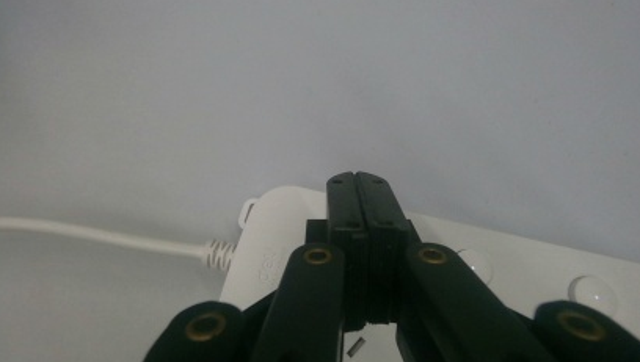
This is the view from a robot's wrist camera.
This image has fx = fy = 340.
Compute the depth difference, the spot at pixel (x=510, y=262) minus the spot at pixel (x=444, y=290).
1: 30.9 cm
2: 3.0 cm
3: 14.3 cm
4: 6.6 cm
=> 4
